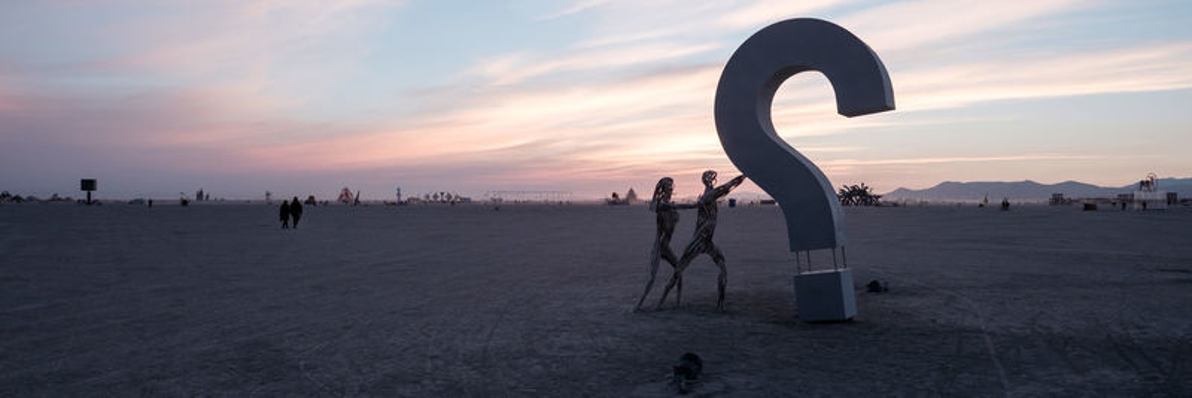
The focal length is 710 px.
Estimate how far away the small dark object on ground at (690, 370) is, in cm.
639.1
